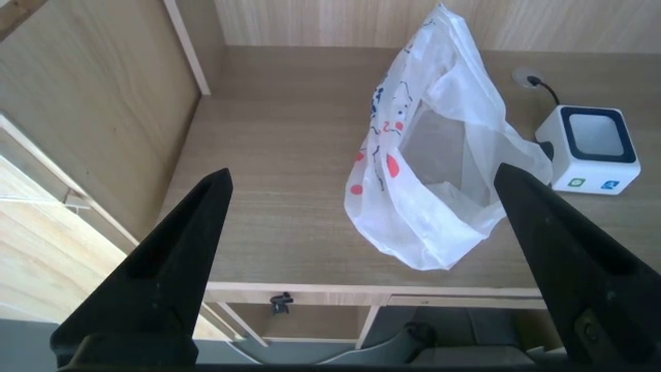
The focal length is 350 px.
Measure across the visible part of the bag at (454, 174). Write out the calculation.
Physical span ≈ 23.3 cm
Endpoints: (376, 87), (497, 222)
Span in pixels = √((497 - 376)² + (222 - 87)²) = 181 px
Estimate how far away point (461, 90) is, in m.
0.522
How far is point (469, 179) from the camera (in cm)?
48.9
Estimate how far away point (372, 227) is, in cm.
40.3
